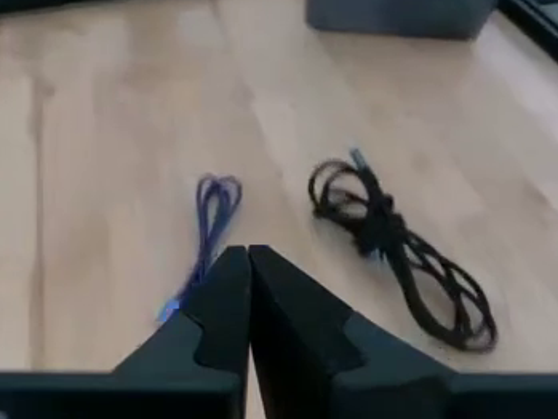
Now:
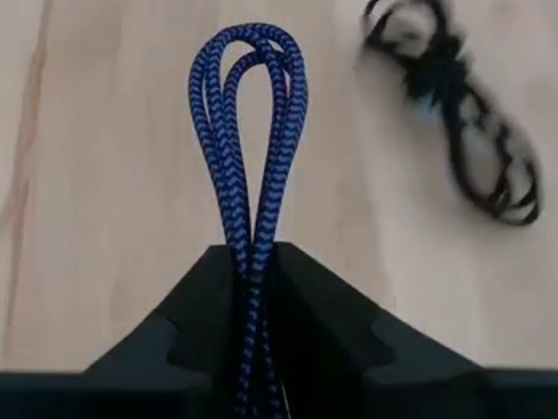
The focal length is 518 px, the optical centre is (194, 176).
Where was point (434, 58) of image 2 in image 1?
[373, 217]
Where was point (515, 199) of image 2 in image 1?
[474, 326]
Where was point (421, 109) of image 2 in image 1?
[373, 262]
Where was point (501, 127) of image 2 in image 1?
[443, 266]
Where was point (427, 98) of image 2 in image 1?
[376, 252]
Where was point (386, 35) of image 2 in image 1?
[331, 199]
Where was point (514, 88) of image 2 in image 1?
[446, 228]
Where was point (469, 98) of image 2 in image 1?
[410, 246]
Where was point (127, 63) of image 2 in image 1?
[117, 264]
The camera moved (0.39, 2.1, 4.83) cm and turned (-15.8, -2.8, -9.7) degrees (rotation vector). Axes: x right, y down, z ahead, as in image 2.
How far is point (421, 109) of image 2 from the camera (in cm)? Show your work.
Same point in image 1: (373, 262)
Lens distortion: small
Corrected for the turn = (373, 262) rotated by (15.8, 2.8, 9.7) degrees = (394, 150)
Parallax in y = 150 − 109 = 41 px
Pixels from centre = 150 − 176 = -26 px
Depth = (focal length × move down − pixels from centre × move ahead) ÷ parallax = (518 × 2.1 − (-26) × 4.83) ÷ 41 = (1087.8 − (-125.58)) ÷ 41 = 1213.38 ÷ 41 = 29.6 cm
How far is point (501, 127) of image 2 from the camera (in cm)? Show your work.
Same point in image 1: (443, 266)
Lens distortion: small
Corrected for the turn = (443, 266) rotated by (15.8, 2.8, 9.7) degrees = (462, 166)
Parallax in x = 462 − 501 = -39 px
Pixels from centre = 462 − 194 = 268 px
Depth = (focal length × move right − pixels from centre × move ahead) ÷ parallax = (518 × 0.39 − 268 × 4.83) ÷ (-39) = (202.02 − 1294.44) ÷ (-39) = -1092.42 ÷ (-39) = 28.0 cm
